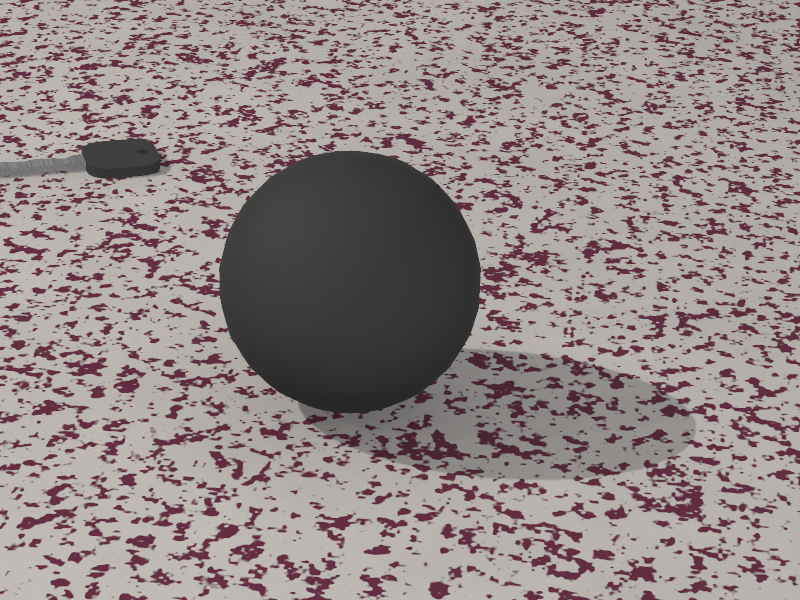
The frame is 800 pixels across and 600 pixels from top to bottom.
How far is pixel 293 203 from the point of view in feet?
1.696

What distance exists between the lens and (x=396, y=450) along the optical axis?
531 mm

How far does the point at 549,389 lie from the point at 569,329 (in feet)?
0.120

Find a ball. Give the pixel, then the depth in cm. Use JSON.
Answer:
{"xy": [350, 281], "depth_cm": 50.8}

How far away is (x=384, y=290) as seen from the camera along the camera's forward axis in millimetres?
509

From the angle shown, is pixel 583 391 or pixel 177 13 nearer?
pixel 583 391

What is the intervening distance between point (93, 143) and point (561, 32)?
21.3cm

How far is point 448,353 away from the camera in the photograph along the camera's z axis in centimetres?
52.8

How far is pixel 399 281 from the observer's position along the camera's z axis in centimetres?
51.0

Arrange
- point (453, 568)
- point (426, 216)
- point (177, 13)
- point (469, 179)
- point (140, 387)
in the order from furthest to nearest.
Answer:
1. point (177, 13)
2. point (469, 179)
3. point (140, 387)
4. point (426, 216)
5. point (453, 568)

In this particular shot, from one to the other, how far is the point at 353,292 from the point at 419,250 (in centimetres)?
2.0

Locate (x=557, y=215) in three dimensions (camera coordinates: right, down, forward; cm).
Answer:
(4.9, -2.7, 66.6)

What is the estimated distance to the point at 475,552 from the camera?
0.490 m

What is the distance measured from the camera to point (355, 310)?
0.509 metres

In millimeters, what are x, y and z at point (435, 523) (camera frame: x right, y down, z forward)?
(8, 53, 501)

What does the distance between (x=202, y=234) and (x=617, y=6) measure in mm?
275

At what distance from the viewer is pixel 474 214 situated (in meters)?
0.665

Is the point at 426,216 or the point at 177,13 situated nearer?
the point at 426,216
